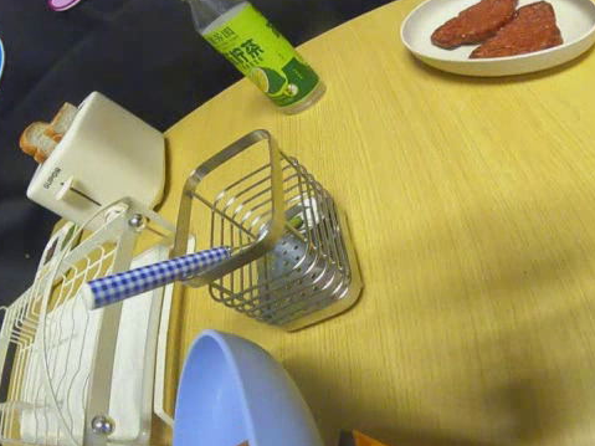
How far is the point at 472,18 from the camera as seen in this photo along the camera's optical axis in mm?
338

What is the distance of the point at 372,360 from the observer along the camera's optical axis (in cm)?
21.7

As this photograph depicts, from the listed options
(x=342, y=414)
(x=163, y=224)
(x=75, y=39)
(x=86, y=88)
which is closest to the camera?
(x=342, y=414)

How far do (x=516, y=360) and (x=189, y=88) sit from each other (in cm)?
70.1

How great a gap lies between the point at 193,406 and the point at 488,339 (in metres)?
0.17

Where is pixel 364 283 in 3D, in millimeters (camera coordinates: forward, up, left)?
(255, -44, -43)

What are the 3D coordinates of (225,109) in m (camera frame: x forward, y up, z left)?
(0.582, 0.196, 0.107)

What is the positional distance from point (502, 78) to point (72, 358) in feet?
1.87

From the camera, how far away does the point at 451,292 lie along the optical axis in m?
0.21

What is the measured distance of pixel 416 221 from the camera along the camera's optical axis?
0.26 meters

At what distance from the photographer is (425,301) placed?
0.22 meters

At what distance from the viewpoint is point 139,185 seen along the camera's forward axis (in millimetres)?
487

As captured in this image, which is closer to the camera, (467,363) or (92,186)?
(467,363)

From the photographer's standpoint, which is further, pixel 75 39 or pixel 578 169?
pixel 75 39

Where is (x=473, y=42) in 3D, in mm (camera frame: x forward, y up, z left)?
(327, 204, -163)

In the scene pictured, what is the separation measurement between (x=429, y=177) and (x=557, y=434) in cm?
20.5

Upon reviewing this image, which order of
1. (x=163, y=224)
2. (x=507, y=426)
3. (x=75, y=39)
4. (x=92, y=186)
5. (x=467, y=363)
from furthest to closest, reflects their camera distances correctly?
1. (x=75, y=39)
2. (x=92, y=186)
3. (x=163, y=224)
4. (x=467, y=363)
5. (x=507, y=426)

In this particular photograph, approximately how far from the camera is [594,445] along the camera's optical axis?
0.12m

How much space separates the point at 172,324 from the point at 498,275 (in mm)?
279

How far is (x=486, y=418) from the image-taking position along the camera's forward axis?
0.16 m

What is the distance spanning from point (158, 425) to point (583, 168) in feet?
1.27

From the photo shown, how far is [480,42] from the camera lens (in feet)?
1.07

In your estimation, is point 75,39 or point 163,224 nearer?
point 163,224
